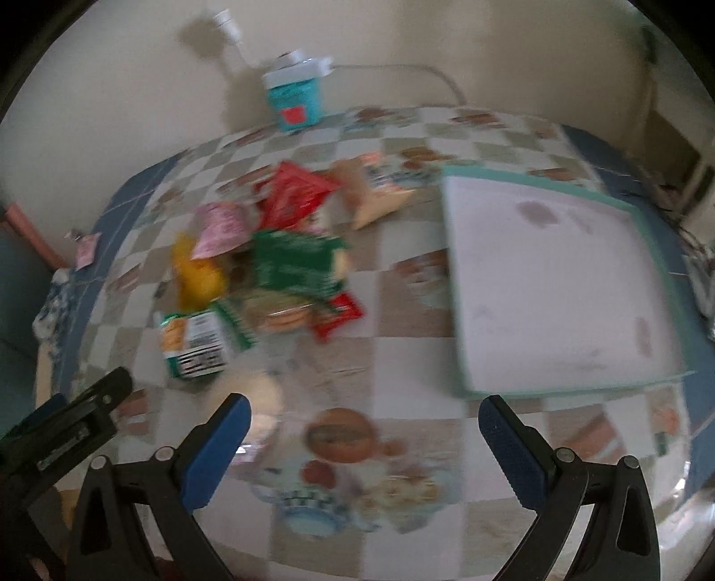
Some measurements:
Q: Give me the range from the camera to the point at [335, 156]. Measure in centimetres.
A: Approximately 32.8 cm.
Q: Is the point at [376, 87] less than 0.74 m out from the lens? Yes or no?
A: Yes.
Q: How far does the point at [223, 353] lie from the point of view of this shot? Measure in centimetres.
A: It's roughly 20.1 cm from the lens.
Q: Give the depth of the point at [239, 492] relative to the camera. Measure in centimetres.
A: 17.3 cm, roughly.
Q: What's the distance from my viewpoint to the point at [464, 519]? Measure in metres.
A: It's roughly 0.149 m from the lens.
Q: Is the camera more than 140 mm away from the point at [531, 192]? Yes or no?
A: Yes.
